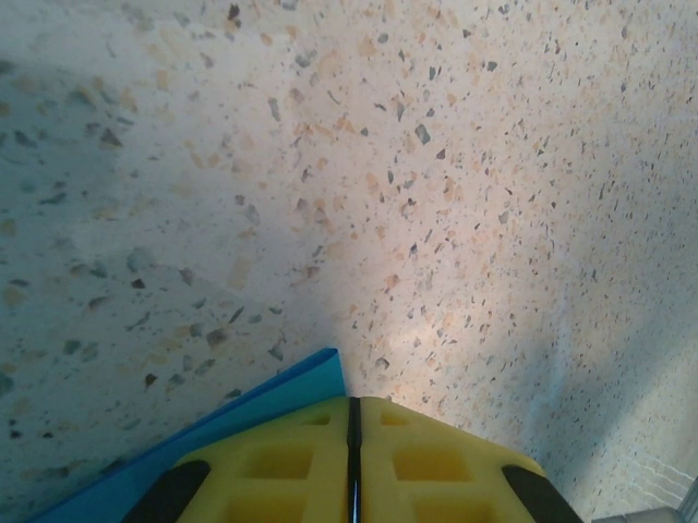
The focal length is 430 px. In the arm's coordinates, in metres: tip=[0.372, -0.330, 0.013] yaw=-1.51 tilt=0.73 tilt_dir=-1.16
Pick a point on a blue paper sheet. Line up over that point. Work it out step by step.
Blue paper sheet: at (313, 380)
Going straight down, the gripper lands at: (348, 412)
Offset right in the image ≈ -0.011 m
Offset up in the image ≈ 0.013 m
Image right, in the arm's axes = (cos(yaw), sin(yaw)) = (cos(-1.51), sin(-1.51)) = (0.061, -0.998)
Image up, in the arm's axes = (-sin(yaw), cos(yaw)) = (0.998, 0.061)
Move = offset right × image right + offset up × image up = -0.011 × (0.061, -0.998) + 0.013 × (0.998, 0.061) = (0.012, 0.012) m
Goal = tip + move = (0.372, -0.330) + (0.012, 0.012) = (0.384, -0.318) m
Distance to move = √(0.012² + 0.012²) = 0.017 m
Lined up before moving (within 0.02 m)? 0.017 < 0.02, so yes
